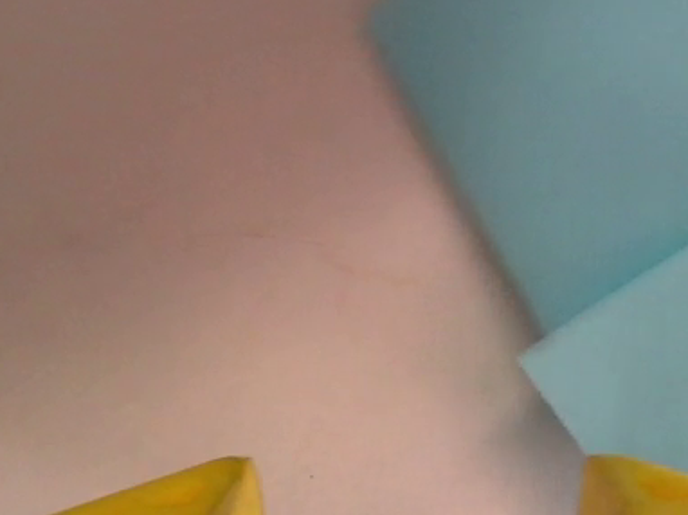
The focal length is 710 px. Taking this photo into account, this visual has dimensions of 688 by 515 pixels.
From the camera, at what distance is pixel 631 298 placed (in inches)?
6.56

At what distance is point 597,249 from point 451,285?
4.4 centimetres

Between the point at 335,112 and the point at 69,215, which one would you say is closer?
the point at 69,215

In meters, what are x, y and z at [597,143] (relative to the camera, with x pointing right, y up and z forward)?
(0.065, 0.029, 0.176)

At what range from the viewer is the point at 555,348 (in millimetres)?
173

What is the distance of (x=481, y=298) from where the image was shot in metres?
0.209

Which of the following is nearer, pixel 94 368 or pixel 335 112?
pixel 94 368

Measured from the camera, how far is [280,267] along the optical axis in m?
0.194

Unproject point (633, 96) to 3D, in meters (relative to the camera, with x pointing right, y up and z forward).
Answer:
(0.071, 0.040, 0.167)

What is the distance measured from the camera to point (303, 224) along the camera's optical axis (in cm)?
19.7

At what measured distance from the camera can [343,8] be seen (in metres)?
0.208

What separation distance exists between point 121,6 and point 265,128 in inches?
1.93

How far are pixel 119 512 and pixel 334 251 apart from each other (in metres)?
0.124

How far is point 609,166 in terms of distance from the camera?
0.574 feet

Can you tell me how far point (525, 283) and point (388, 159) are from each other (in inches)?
2.11

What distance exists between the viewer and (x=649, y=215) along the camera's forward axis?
171 mm

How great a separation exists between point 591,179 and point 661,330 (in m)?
0.042

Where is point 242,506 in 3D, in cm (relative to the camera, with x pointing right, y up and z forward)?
(-1.2, -3.0, 8.8)

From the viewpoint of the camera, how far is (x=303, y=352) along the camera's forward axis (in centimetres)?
19.3

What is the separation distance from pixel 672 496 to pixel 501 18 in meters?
0.140

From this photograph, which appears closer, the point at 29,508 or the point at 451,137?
the point at 29,508
